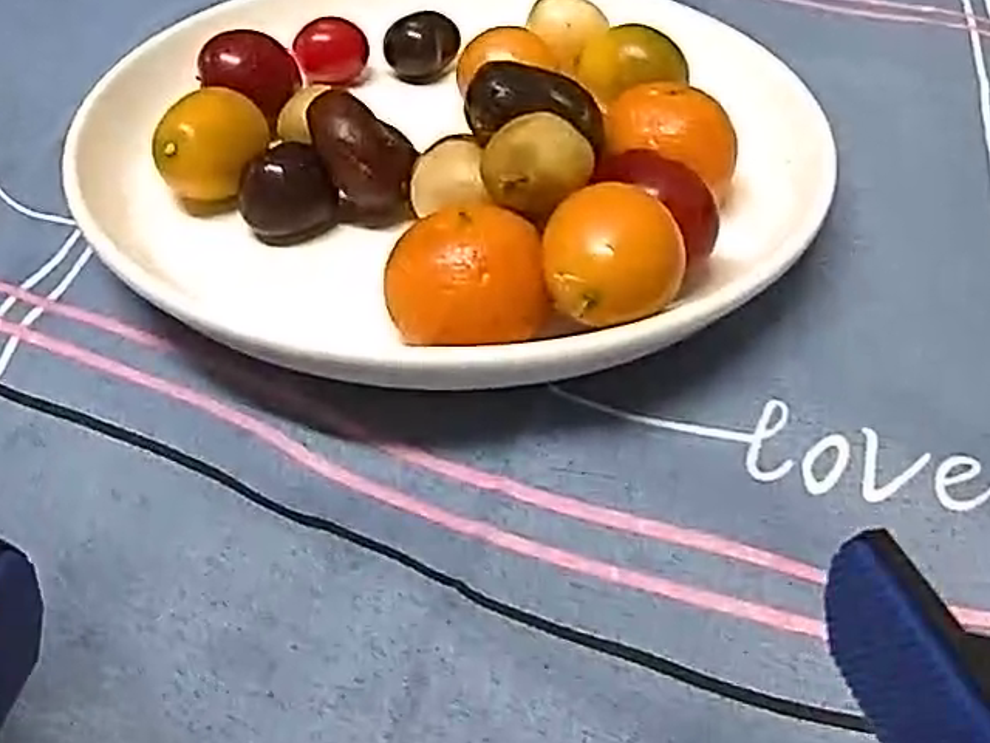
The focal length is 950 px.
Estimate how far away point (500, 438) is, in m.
0.238
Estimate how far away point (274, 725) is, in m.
0.179
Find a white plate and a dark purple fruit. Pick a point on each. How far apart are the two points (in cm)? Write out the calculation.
White plate: at (112, 181), depth ≈ 29.7 cm
Dark purple fruit: at (283, 195), depth ≈ 28.4 cm
Offset in the image plane ≈ 6.0 cm
Depth offset = 29.7 - 28.4 = 1.3 cm
Distance = sqrt(offset in the image plane^2 + depth offset^2) = sqrt(6.0^2 + 1.3^2) = 6.1 cm
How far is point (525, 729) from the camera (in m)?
0.176
